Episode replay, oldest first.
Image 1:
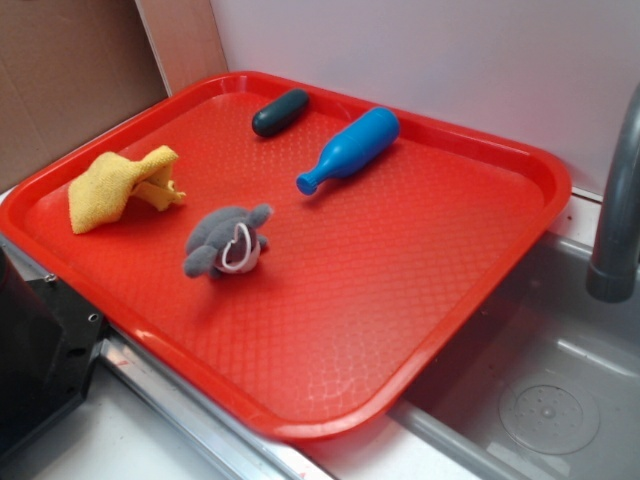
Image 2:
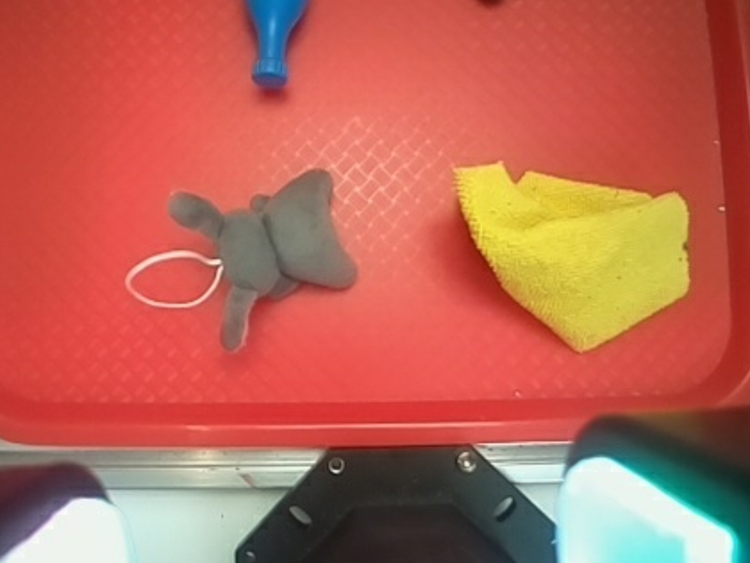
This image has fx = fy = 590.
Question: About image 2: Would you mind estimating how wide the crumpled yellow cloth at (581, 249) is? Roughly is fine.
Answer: Roughly 7cm.

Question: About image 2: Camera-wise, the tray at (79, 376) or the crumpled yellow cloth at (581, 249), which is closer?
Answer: The crumpled yellow cloth.

